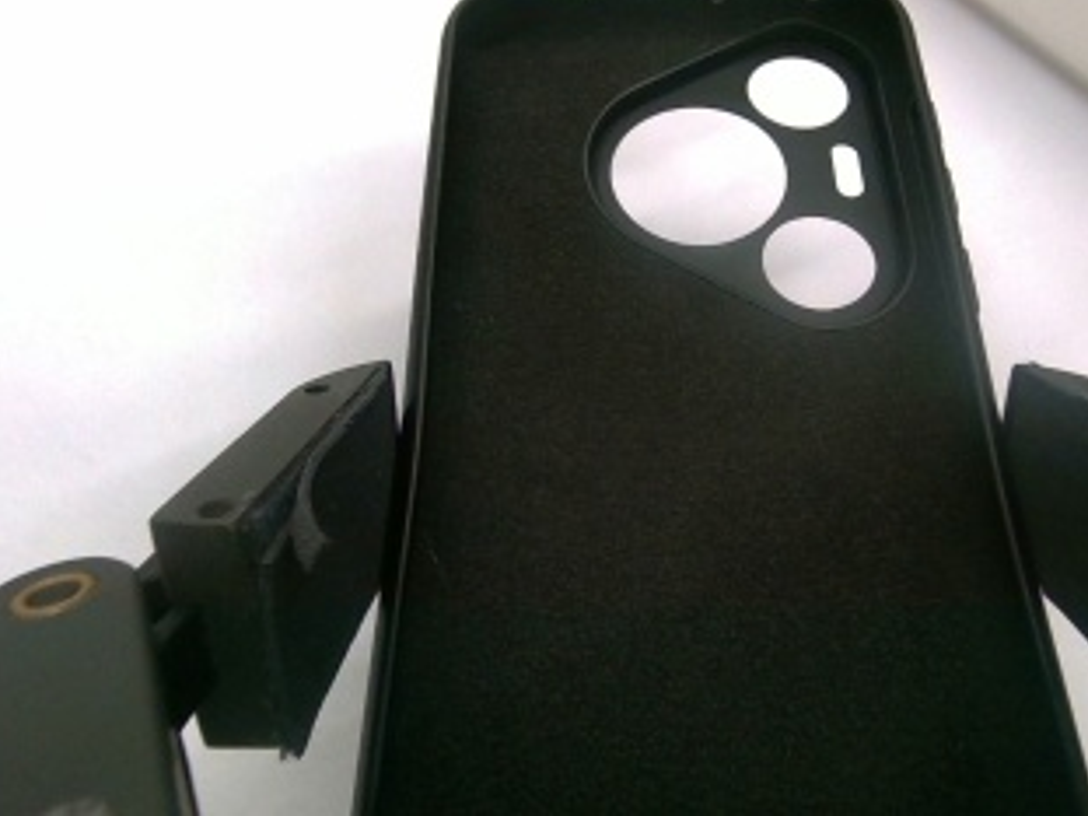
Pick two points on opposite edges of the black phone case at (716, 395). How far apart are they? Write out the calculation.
True size: about 7.2 cm
Edges: (411, 395), (991, 395)
Apparent size = 991 - 411 = 580 px
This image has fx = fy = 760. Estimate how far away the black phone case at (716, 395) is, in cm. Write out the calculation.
Distance from the camera = focal length * true size / apparent size = 760 * 7.2 / 580 = 9.4 cm
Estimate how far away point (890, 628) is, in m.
0.09
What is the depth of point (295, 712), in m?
0.07
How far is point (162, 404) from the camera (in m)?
0.15
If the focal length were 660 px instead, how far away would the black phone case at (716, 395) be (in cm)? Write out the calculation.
Distance from the camera = focal length * true size / apparent size = 660 * 7.2 / 580 = 8.2 cm
